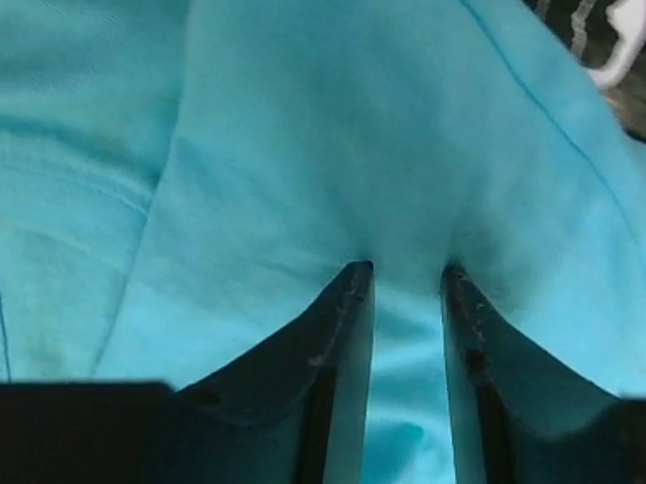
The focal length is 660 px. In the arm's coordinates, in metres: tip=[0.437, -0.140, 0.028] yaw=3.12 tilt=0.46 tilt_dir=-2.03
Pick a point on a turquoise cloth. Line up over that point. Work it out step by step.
Turquoise cloth: pixel (248, 79)
Going straight down, the gripper lands at: (407, 280)
Error right in the picture ≈ -0.031 m
Error up in the picture ≈ 0.048 m
Picture right, in the arm's axes = (cos(yaw), sin(yaw)) = (cos(3.12), sin(3.12)) = (-1.000, 0.022)
Picture up, in the arm's axes = (-sin(yaw), cos(yaw)) = (-0.022, -1.000)
Move = error right * picture right + error up * picture up = -0.031 * (-1.000, 0.022) + 0.048 * (-0.022, -1.000) = (0.030, -0.049) m
Target = tip + move = (0.437, -0.140) + (0.030, -0.049) = (0.467, -0.189) m
Distance to move = sqrt(0.030^2 + (-0.049)^2) = 0.057 m
Lined up before moving (within 0.02 m)? 0.057 >= 0.02, so no
